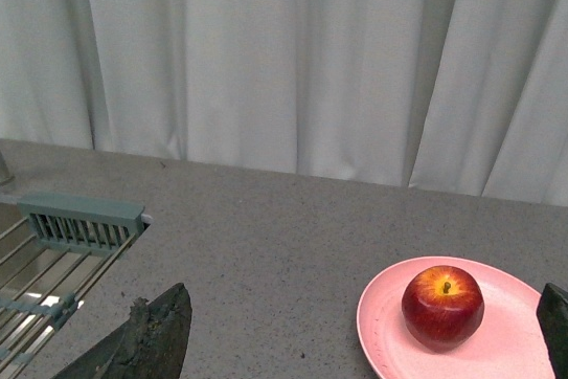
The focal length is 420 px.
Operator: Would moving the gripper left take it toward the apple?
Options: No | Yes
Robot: No
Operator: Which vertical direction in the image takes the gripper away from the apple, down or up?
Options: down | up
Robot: up
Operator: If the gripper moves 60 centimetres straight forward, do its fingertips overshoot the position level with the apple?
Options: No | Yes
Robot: Yes
